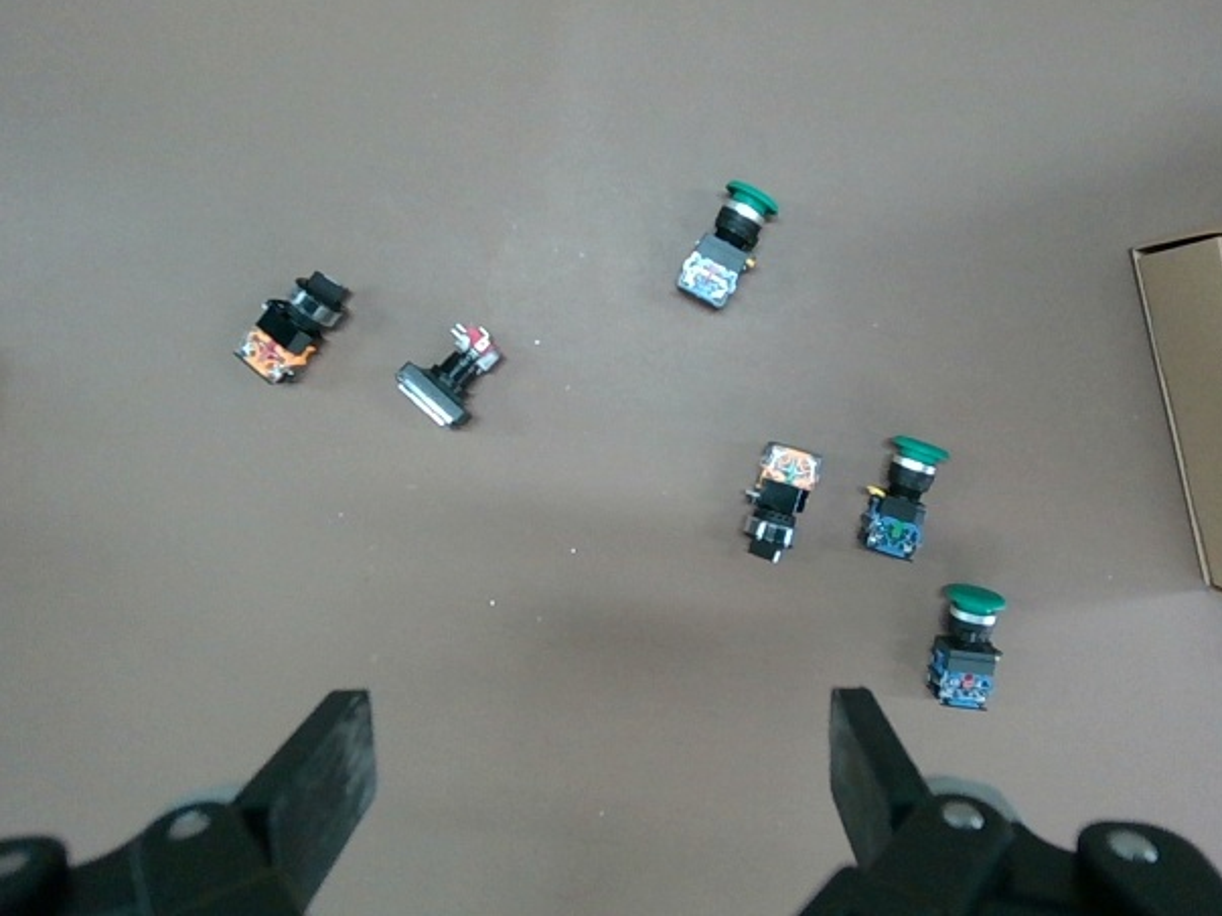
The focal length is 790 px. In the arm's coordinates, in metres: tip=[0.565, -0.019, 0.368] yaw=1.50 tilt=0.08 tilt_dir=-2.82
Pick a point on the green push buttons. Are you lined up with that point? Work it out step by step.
Green push buttons: at (965, 647)
Spot straight below the gripper: (650, 499)
Error right in the picture ≈ 0.210 m
Error up in the picture ≈ -0.100 m
Picture right, in the arm's axes = (cos(yaw), sin(yaw)) = (cos(1.50), sin(1.50)) = (0.071, 0.997)
Picture up, in the arm's axes = (-sin(yaw), cos(yaw)) = (-0.997, 0.071)
Move = error right × picture right + error up × picture up = 0.210 × (0.071, 0.997) + (-0.100) × (-0.997, 0.071) = (0.115, 0.202) m
Target = tip + move = (0.565, -0.019) + (0.115, 0.202) = (0.680, 0.183) m
Distance to move = √(0.115² + 0.202²) = 0.232 m
Lined up (within 0.02 m)? 0.232 ≥ 0.02, so no
